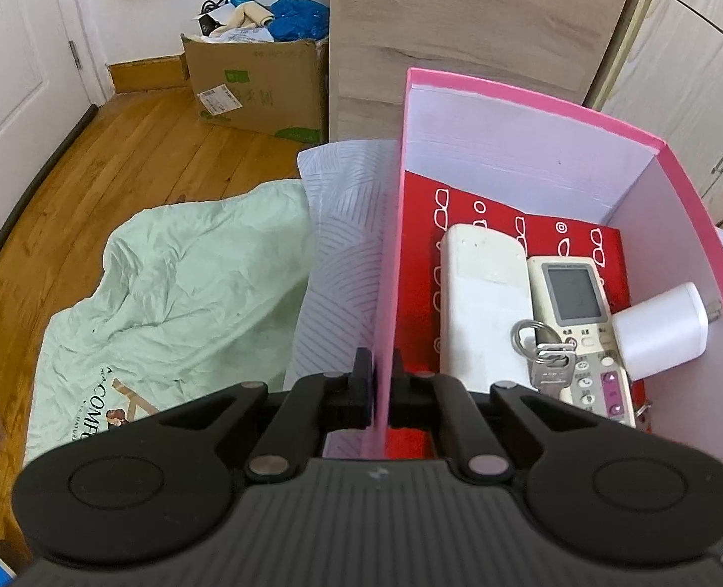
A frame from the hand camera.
Of pixel (230, 502) and pixel (634, 356), the one farther from the camera is pixel (634, 356).
The depth of pixel (653, 153) minus the depth of pixel (258, 418) comes out to 11.2 cm.
The estimated depth of pixel (308, 441) from the camera is 7.0 cm.
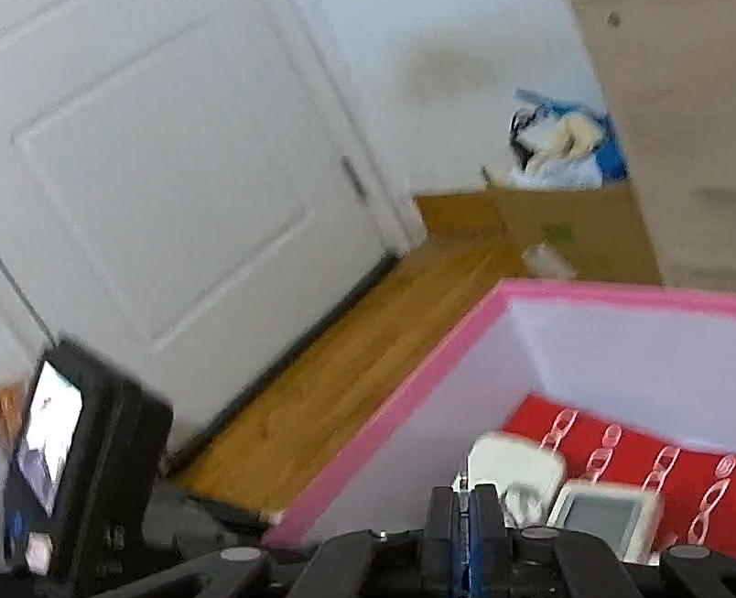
Of pixel (725, 81) and pixel (299, 152), the one farther from the camera is pixel (299, 152).
The estimated depth of pixel (221, 378) from the camera is 141.8 cm.
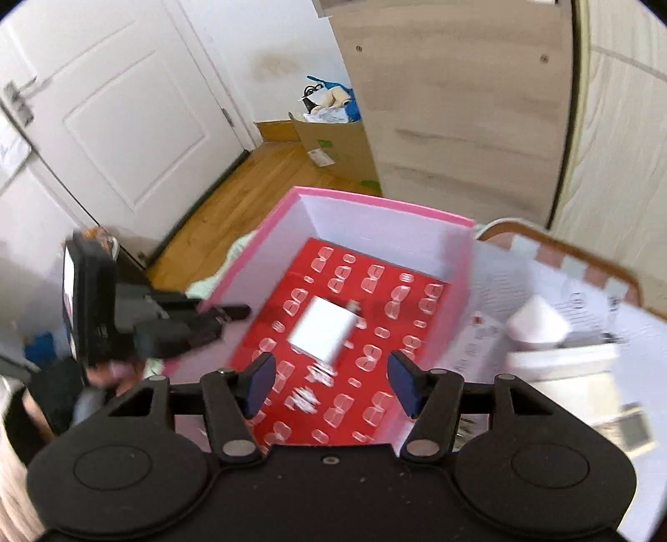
Of pixel (242, 43) and pixel (427, 84), the one farther from the camera is pixel (242, 43).
The estimated depth of pixel (175, 49) from the camera is 89.8 cm.
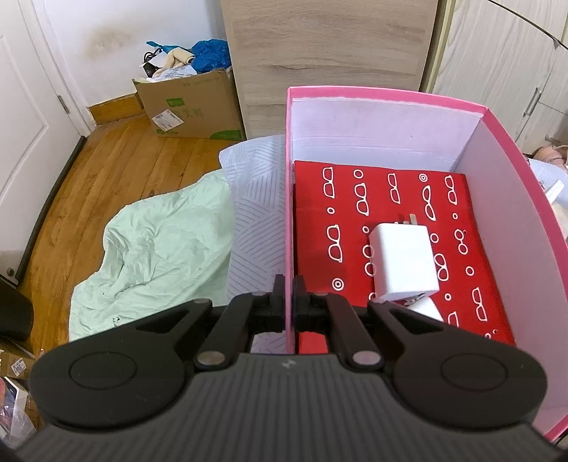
Of pixel (284, 290) and pixel (316, 243), the one farther from the camera is pixel (316, 243).
The estimated depth of pixel (309, 246) from the camera is 20.9 cm.
